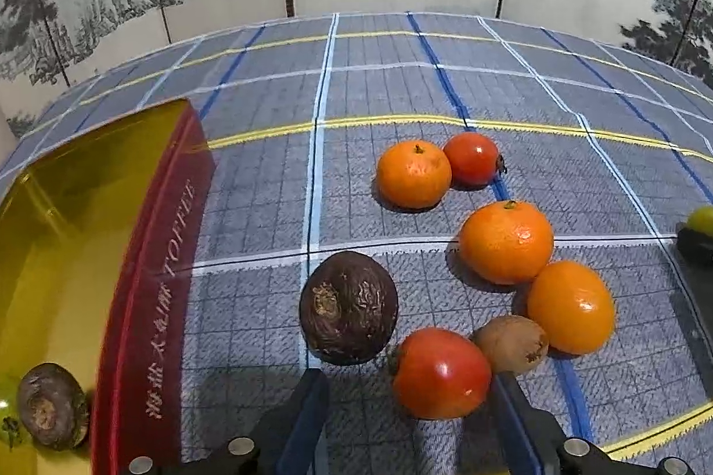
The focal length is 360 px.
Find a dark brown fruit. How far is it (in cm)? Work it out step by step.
Position in the image: (349, 303)
Edges: (348, 251), (348, 364)
Size in pixels = 364 - 251 = 113 px
Physical size ≈ 4.1 cm
Distance = focal length · physical size / size in pixels = 360 · 4.1 / 113 = 13.1 cm
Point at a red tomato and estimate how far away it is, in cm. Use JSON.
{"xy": [442, 373], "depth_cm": 10.9}
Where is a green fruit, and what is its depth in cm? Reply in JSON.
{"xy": [707, 219], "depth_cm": 16.4}
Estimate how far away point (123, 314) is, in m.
0.093
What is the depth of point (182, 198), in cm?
14.8
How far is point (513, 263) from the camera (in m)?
0.137
